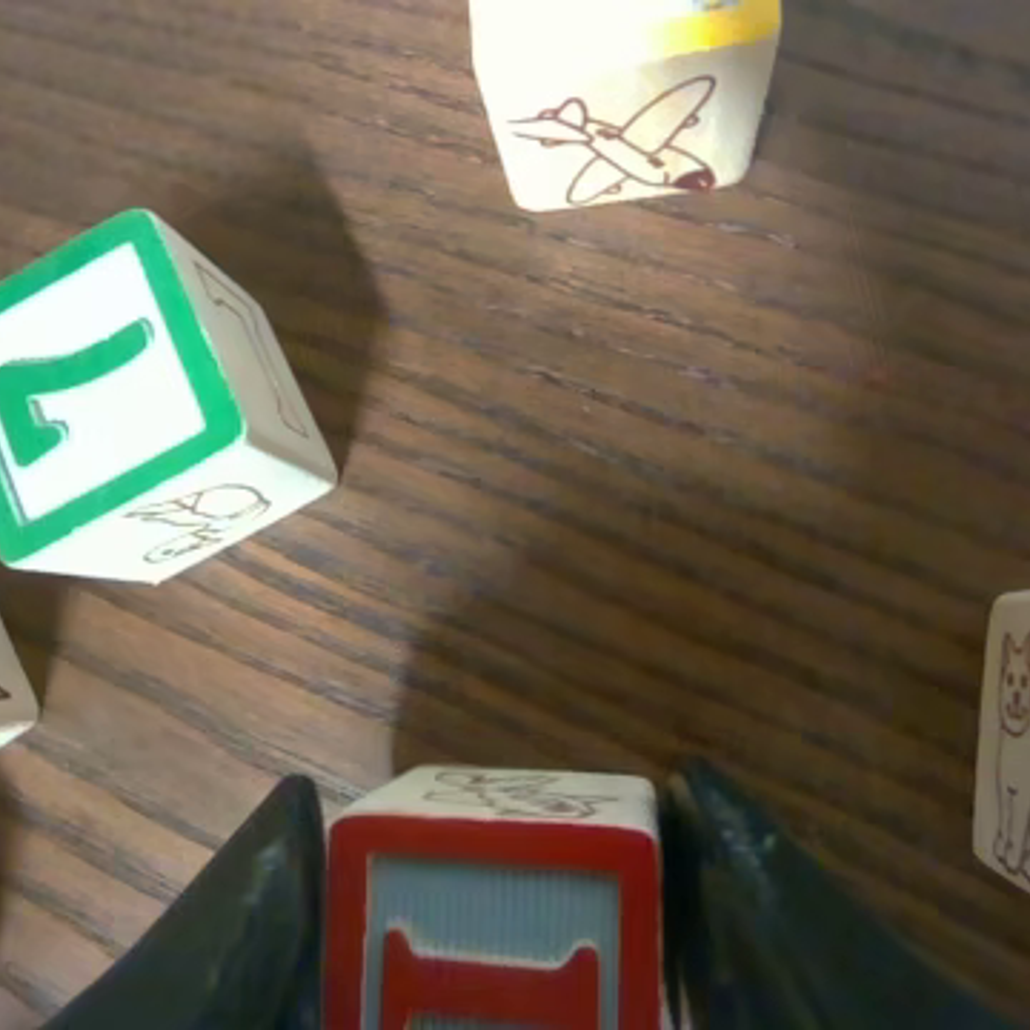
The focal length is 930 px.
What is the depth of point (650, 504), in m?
0.114
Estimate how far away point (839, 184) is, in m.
0.116
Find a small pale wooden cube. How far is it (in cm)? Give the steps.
Pixel: (625, 84)
Endpoints: (484, 105), (762, 105)
Size in the image = 762 − 484 = 278 px
Physical size ≈ 3.1 cm
Depth = focal length × physical size ÷ size in the image = 930 × 3.1 ÷ 278 = 10.4 cm
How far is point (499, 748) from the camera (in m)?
0.113
